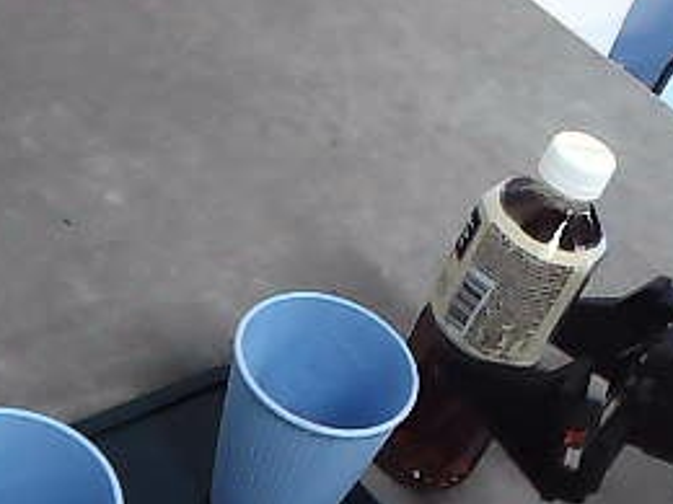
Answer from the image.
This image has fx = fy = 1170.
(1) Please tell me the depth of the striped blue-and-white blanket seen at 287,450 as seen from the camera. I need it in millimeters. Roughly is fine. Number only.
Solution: not in this picture
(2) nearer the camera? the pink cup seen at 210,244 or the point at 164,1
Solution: not found
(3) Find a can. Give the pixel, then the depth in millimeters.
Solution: not in this picture
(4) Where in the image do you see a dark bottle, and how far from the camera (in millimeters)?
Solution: 506,295, 540 millimeters
